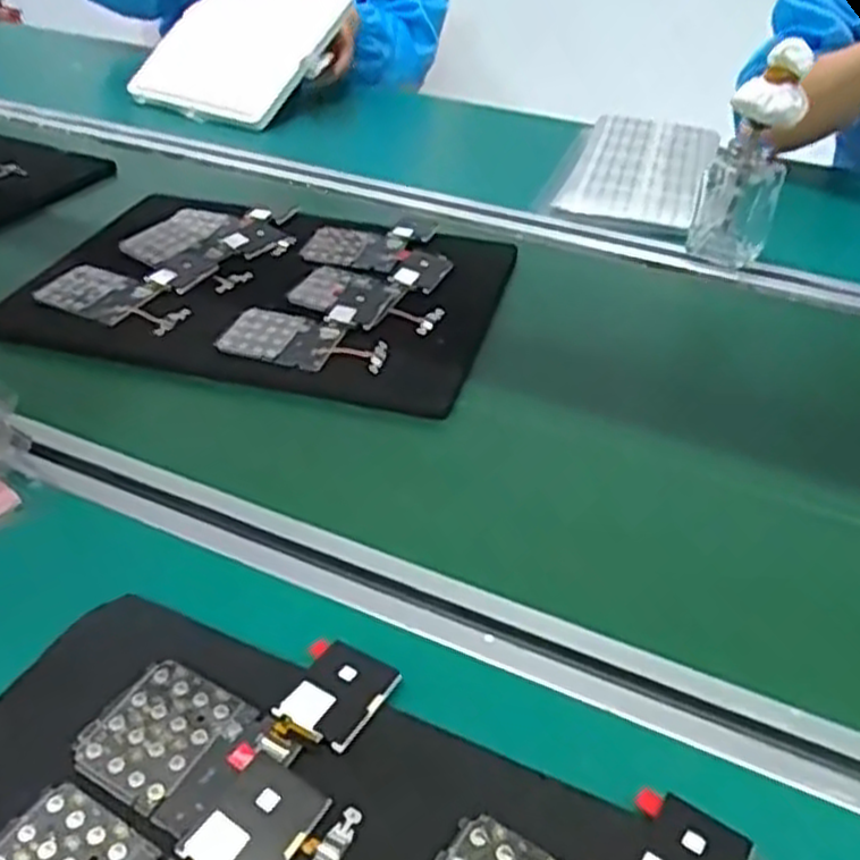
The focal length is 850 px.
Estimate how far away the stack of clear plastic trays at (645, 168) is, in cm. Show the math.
Edges: (559, 188), (693, 215)
True size: about 14.1 cm
Apparent size = sqrt((693 - 559)^2 + (215 - 188)^2) = 137 px
Distance = focal length * true size / apparent size = 850 * 14.1 / 137 = 87.5 cm
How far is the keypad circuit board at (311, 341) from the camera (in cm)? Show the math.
Edges: (227, 328), (385, 363)
True size: about 11.2 cm
Apparent size = sqrt((385 - 227)^2 + (363 - 328)^2) = 162 px
Distance = focal length * true size / apparent size = 850 * 11.2 / 162 = 58.8 cm
